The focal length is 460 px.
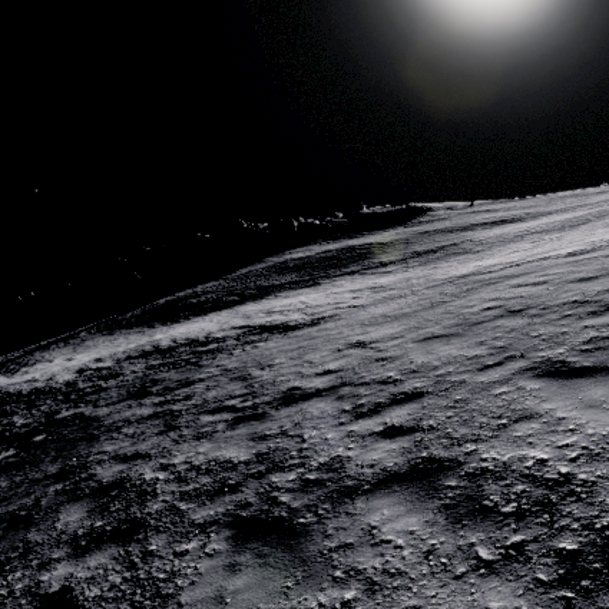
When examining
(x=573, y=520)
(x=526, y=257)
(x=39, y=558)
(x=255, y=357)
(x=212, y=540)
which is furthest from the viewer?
(x=526, y=257)

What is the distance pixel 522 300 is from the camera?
10025 millimetres

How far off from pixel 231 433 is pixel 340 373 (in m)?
2.47

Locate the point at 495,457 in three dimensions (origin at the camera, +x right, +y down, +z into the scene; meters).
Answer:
(1.87, 1.50, 4.23)

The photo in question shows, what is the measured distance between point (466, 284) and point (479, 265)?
235 inches

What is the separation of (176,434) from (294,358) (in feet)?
13.1

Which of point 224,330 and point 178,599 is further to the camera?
point 224,330

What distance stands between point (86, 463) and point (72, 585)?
5121 mm

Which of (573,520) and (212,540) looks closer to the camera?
(573,520)

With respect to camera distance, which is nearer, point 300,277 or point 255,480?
point 255,480

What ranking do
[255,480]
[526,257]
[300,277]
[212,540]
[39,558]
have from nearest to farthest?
[212,540], [255,480], [39,558], [526,257], [300,277]

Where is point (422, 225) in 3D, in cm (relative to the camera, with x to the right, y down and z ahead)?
(1701, -1118, 6455)

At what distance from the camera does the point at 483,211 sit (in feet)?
228

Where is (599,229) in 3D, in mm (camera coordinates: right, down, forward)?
(13994, -3529, 20345)

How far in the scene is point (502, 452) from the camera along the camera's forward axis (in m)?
4.28

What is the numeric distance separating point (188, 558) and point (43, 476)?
23.4 ft

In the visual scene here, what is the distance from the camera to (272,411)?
8.60 metres

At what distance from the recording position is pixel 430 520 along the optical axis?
12.4ft

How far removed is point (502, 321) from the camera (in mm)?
8801

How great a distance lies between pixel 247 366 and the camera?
46.0 ft

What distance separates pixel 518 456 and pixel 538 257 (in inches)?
600

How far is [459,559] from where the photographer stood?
3227mm

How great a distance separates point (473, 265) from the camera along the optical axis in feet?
72.0
